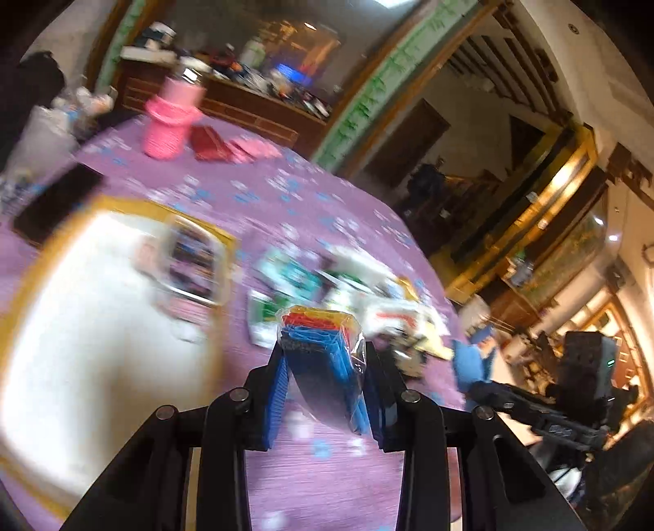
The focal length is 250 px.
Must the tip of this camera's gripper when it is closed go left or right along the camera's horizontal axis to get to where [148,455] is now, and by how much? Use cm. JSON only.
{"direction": "left", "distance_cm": 5.0}

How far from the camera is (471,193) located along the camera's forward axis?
10.203ft

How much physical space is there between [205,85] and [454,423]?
1324 mm

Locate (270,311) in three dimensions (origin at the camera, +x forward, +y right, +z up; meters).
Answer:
(0.253, -0.053, -0.030)

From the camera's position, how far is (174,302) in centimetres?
18.4

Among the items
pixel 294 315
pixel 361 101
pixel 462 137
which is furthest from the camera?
pixel 462 137

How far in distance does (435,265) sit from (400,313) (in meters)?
2.288

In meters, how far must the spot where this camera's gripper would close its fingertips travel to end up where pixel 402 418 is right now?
0.066

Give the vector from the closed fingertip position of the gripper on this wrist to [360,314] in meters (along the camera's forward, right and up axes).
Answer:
(0.185, 0.048, -0.006)

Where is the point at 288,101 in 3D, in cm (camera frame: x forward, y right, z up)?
(99.1, -16.7, 88.3)

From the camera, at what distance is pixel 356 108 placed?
1160 mm

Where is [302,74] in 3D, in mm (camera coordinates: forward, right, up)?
(980, -107, 1090)

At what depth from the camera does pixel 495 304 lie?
2303mm

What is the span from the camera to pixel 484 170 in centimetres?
397.3

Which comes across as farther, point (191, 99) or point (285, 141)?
point (285, 141)

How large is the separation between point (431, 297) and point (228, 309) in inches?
18.54

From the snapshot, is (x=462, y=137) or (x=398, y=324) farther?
(x=462, y=137)

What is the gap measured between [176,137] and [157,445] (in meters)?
0.455

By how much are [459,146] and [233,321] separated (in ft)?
17.555

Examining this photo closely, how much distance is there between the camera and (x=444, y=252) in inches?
90.93

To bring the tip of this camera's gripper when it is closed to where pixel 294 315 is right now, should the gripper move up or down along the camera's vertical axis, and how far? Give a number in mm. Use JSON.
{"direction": "up", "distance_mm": 20}

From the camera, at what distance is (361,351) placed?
0.108m

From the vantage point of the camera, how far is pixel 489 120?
10.816ft

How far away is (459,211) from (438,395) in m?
3.611

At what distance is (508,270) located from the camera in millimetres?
2017

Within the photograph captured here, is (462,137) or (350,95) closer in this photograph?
(350,95)

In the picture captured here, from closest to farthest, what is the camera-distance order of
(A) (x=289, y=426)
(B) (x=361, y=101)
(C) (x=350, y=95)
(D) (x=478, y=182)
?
(A) (x=289, y=426), (C) (x=350, y=95), (B) (x=361, y=101), (D) (x=478, y=182)
